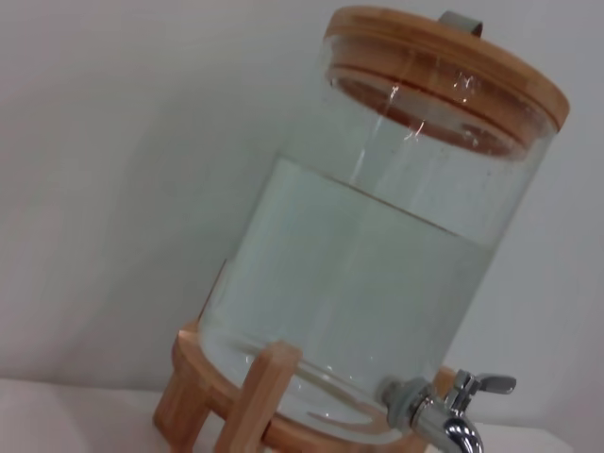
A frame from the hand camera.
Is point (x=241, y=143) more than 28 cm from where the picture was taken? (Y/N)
Y
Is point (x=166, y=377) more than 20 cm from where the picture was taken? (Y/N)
Y
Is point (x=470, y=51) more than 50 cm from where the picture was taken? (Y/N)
N
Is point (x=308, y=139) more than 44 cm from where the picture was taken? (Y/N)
N
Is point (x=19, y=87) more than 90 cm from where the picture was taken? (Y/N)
N
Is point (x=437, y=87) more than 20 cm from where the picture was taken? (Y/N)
Y
